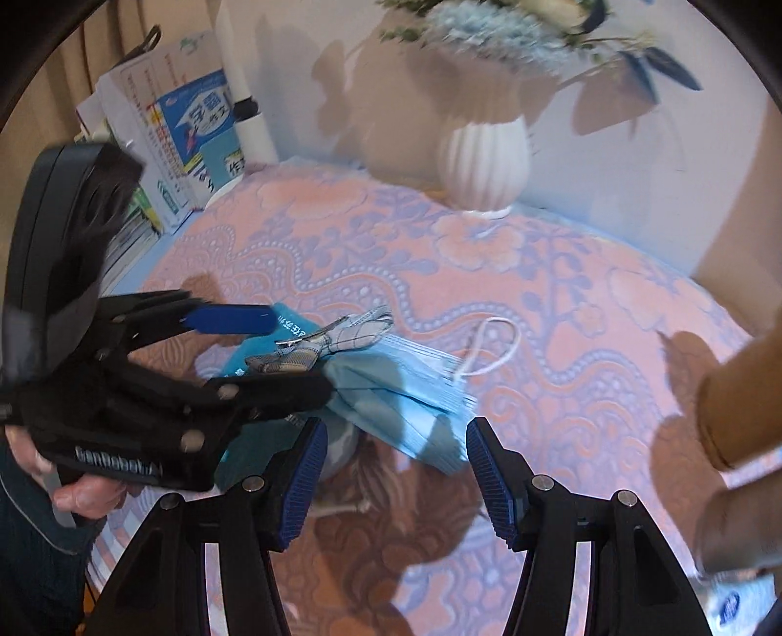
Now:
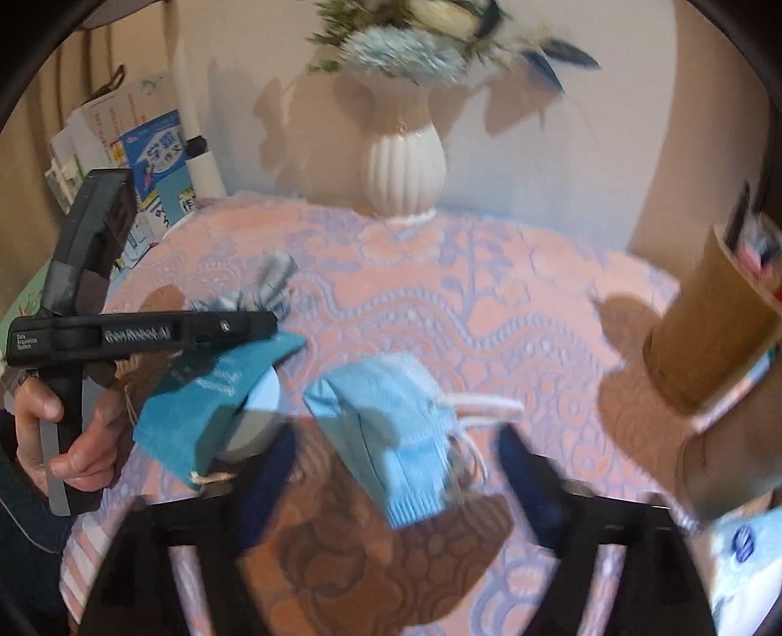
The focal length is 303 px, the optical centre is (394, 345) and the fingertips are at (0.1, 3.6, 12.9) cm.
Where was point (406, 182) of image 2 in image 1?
[490, 175]
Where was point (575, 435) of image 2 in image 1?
[627, 482]
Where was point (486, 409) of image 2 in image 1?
[556, 450]
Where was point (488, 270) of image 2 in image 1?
[568, 290]
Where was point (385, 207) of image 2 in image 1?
[462, 197]
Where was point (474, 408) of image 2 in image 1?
[546, 448]
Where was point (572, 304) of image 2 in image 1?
[642, 339]
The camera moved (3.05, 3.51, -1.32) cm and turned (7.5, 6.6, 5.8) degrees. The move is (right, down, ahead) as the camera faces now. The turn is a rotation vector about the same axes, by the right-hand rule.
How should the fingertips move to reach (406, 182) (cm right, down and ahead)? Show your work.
Same point in image 1: (490, 175)
Lens distortion: too large to triangulate
Estimated depth ≈ 26.1 cm
Right of the camera ≈ 1.2 cm
Down from the camera ≈ -15.8 cm
Offset = (right, down, depth) - fingertips = (1.2, -15.8, 26.1) - (0.1, 3.6, 12.9) = (1.1, -19.4, 13.2) cm
Between the fingers? no
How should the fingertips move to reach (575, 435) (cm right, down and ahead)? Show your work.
Same point in image 1: (627, 482)
Lens distortion: too large to triangulate
Estimated depth ≈ 14.9 cm
Right of the camera ≈ 10.7 cm
Down from the camera ≈ 5.2 cm
Offset = (right, down, depth) - fingertips = (10.7, 5.2, 14.9) - (0.1, 3.6, 12.9) = (10.6, 1.6, 2.0) cm
Between the fingers? no
